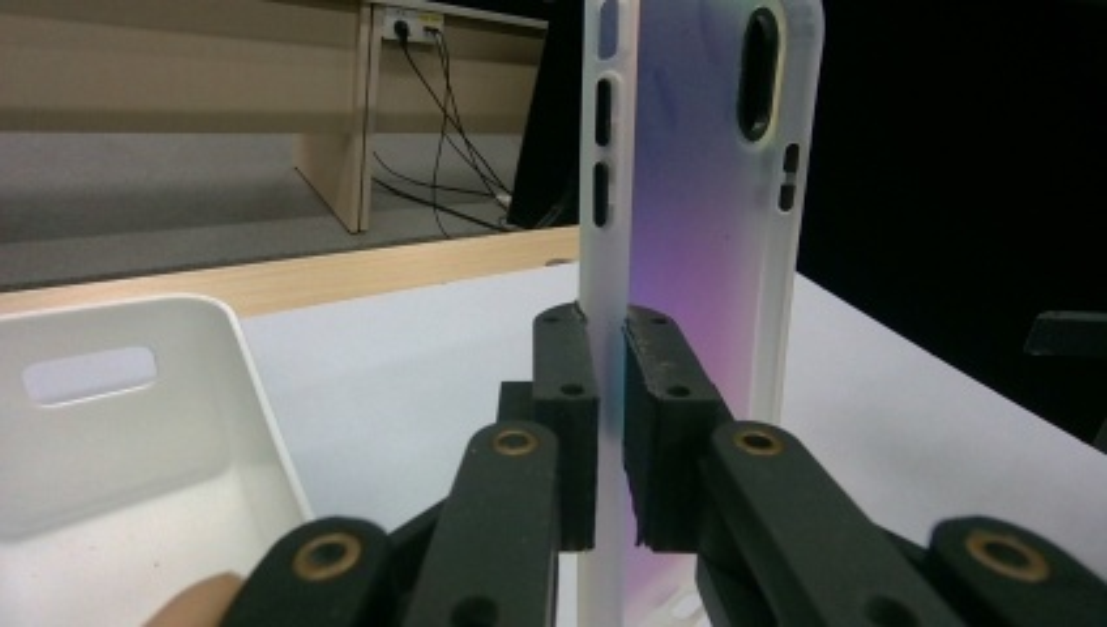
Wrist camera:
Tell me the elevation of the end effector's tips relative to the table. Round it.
18 cm
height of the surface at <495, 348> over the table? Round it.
0 cm
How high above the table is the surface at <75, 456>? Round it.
3 cm
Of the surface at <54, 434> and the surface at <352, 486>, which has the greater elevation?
The surface at <54, 434>
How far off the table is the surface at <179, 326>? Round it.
8 cm
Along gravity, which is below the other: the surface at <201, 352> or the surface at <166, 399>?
The surface at <166, 399>
